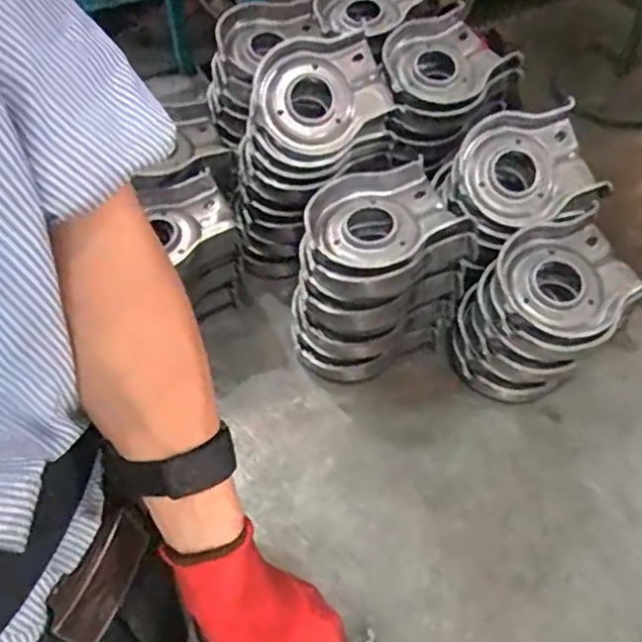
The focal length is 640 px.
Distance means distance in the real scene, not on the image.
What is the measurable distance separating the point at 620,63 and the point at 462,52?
2.168 metres

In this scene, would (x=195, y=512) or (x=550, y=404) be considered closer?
(x=195, y=512)

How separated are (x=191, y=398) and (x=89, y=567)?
0.349ft

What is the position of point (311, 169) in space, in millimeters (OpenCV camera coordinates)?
(-9, -138, 586)

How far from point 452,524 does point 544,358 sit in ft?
0.500

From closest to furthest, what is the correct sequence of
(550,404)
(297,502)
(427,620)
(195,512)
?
1. (195,512)
2. (427,620)
3. (297,502)
4. (550,404)

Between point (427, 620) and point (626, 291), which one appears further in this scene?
point (626, 291)

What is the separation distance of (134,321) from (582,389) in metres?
0.427

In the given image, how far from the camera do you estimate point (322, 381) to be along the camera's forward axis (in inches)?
23.34

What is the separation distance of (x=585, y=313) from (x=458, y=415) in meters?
0.138

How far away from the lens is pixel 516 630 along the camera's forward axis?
45.6cm

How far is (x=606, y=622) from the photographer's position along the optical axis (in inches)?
18.13

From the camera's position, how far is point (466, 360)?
1.881 feet

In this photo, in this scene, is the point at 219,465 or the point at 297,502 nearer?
the point at 219,465

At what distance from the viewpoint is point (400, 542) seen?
0.496m

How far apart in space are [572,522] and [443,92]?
15.90 inches

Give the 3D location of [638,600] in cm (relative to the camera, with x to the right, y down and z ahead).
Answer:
(23.2, 20.4, 46.9)

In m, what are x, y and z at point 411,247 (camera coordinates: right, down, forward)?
(0.072, -0.059, 0.512)

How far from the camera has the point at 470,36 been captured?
66.2 centimetres

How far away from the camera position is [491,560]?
48.7cm

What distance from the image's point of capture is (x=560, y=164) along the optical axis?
0.586 metres

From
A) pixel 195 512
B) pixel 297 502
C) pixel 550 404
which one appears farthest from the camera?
pixel 550 404

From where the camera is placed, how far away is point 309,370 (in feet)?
1.962
